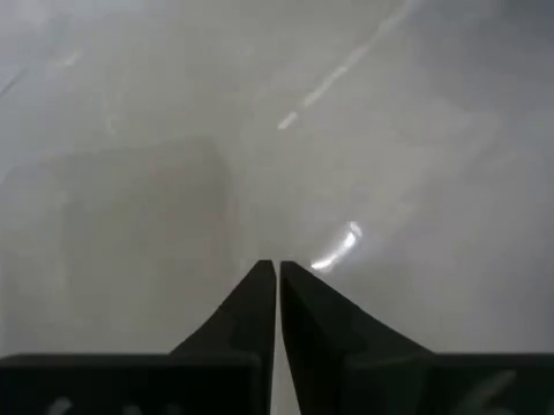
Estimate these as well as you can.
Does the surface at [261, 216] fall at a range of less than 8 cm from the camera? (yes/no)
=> No.
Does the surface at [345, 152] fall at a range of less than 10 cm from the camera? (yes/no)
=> No.
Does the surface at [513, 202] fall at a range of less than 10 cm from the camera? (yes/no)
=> No.
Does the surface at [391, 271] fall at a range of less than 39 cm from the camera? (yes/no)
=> Yes.
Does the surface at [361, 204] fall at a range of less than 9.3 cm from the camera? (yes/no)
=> No.
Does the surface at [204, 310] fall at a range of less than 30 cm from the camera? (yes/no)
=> Yes.
